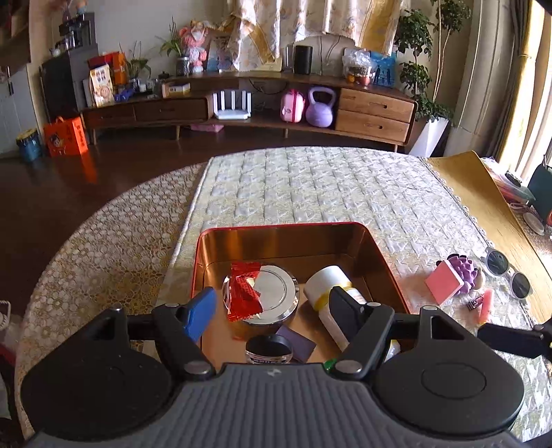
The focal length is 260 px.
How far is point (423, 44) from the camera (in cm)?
112.0
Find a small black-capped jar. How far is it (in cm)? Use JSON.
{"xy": [269, 348], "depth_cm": 18.4}
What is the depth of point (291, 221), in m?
0.37
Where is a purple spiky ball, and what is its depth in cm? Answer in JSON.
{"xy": [463, 269], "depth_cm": 25.6}
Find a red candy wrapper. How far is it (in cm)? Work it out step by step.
Location: (243, 291)
Edges: (228, 291), (257, 291)
Size in pixels = 257 − 228 = 29 px
True size ≈ 2.6 cm
Distance from the camera = focal length × true size / size in pixels = 260 × 2.6 / 29 = 23.3 cm
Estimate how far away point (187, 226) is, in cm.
35.7
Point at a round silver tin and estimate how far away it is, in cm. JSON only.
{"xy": [272, 293], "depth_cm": 24.4}
